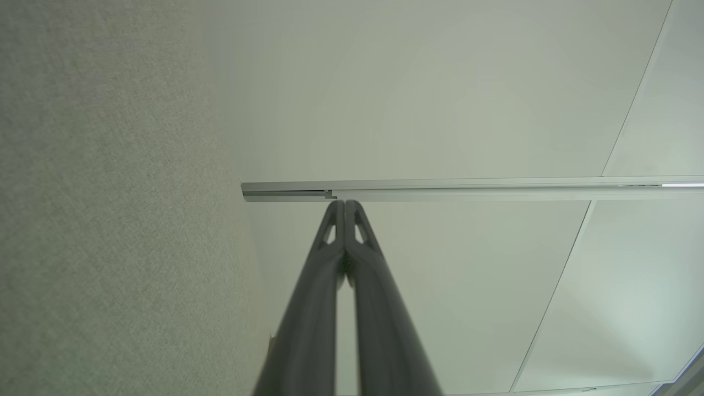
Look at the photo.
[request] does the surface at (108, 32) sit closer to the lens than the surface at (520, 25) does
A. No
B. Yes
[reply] B. Yes
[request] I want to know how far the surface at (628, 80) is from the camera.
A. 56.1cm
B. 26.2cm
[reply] A. 56.1cm
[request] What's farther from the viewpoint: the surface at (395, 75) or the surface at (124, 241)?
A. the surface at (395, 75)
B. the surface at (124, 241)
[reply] A. the surface at (395, 75)
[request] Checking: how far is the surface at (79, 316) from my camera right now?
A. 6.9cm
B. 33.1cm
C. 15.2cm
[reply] C. 15.2cm
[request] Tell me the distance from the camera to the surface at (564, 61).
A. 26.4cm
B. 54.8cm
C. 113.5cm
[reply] B. 54.8cm
